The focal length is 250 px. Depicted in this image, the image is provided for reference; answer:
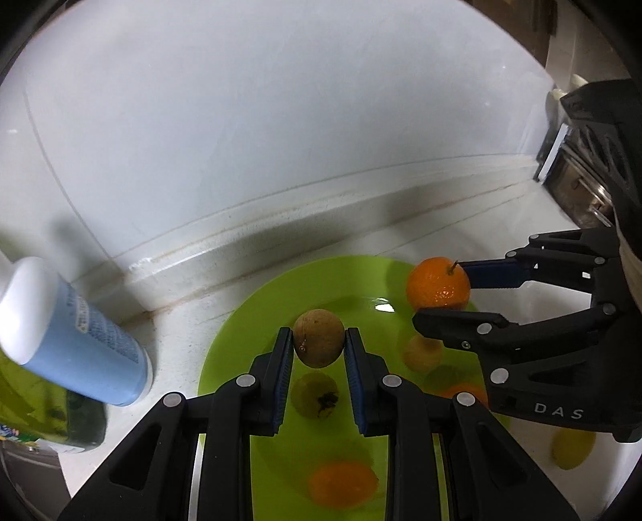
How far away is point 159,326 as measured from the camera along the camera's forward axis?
17.9cm

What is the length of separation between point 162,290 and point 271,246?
101 millimetres

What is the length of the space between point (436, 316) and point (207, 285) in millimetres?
176

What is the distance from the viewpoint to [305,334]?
0.354 feet

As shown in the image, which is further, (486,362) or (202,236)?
(202,236)

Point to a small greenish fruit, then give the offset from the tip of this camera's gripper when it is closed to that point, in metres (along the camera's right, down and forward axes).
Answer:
(315, 395), offset (-0.001, 0.034, -0.004)

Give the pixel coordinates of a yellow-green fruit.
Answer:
(572, 447)

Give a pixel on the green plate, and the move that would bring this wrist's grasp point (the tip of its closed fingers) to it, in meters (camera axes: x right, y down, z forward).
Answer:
[249, 313], offset (-0.048, -0.006, 0.036)

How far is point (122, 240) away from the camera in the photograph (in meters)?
0.138

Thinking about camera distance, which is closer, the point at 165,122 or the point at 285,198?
the point at 165,122

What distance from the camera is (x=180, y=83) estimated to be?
0.087 m

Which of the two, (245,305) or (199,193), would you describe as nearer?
(199,193)

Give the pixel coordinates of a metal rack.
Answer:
(578, 180)

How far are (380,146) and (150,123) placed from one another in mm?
174

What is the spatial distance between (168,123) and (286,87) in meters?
0.073

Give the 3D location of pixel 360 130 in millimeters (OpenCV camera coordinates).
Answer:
(32, -110, 165)

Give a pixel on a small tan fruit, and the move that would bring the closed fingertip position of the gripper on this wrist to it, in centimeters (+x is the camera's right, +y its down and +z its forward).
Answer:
(421,353), offset (6.9, 1.9, 1.6)

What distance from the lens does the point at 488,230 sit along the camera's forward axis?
25.5cm

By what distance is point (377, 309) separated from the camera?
0.184 m

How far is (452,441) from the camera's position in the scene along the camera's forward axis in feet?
0.176

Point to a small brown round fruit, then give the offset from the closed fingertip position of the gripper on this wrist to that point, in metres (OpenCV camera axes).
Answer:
[319, 339], offset (0.001, -0.005, -0.024)

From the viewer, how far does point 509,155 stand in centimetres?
28.6

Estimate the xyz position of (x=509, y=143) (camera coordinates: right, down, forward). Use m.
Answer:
(0.304, -0.205, 0.261)
